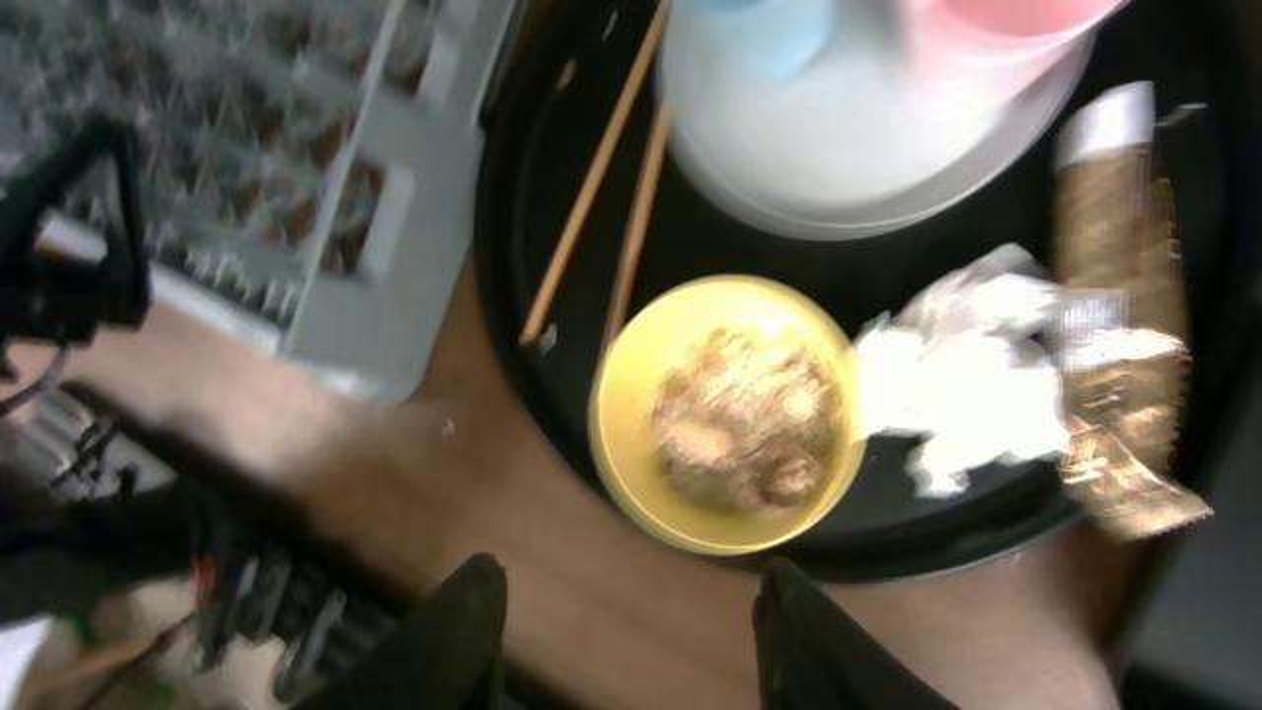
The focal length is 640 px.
Question: What gripper opening do I need for the bowl at pixel (724, 302)?
Answer: 119 mm

Question: So which is further, the pink cup or the bowl at pixel (724, 302)?
Answer: the bowl

